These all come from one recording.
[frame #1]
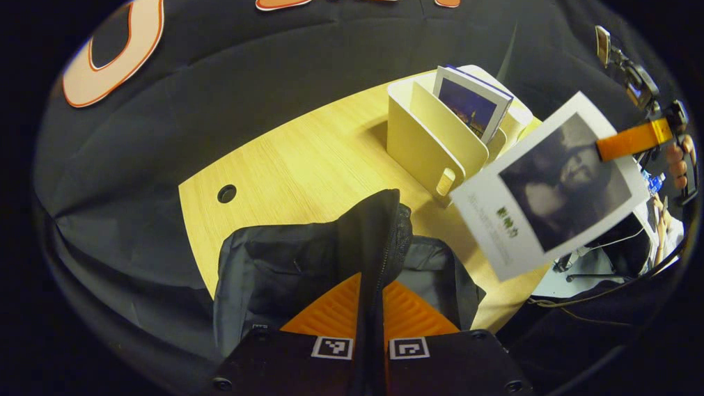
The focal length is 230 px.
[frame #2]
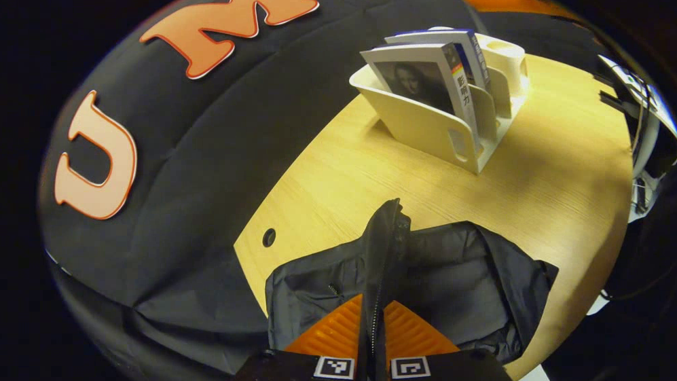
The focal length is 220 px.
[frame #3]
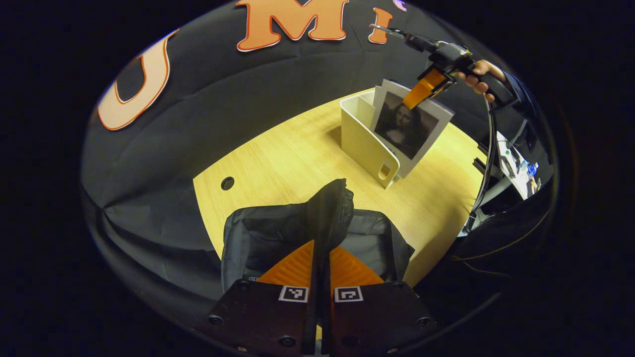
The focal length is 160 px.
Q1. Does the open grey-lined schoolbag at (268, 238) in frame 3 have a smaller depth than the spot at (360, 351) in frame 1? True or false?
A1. false

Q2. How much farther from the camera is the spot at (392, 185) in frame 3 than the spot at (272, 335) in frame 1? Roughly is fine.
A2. 383 millimetres

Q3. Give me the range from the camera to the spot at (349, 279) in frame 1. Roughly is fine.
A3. 131 millimetres

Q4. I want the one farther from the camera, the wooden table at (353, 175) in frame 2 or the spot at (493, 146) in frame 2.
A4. the wooden table at (353, 175) in frame 2

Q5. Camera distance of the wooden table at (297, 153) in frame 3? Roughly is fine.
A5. 538 millimetres

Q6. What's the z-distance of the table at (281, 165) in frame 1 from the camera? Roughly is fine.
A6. 536 millimetres

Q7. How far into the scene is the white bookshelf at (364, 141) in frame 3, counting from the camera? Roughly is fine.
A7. 391 millimetres

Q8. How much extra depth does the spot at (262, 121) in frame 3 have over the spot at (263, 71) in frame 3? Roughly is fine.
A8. 188 millimetres

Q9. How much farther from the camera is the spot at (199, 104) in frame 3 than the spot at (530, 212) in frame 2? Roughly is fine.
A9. 68 millimetres

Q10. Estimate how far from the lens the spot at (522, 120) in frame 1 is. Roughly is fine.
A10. 414 millimetres

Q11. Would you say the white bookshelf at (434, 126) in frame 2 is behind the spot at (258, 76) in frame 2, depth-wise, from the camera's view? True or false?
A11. false

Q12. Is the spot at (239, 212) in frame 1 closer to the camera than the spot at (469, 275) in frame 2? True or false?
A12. false

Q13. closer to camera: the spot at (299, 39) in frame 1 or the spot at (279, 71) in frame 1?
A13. the spot at (299, 39) in frame 1

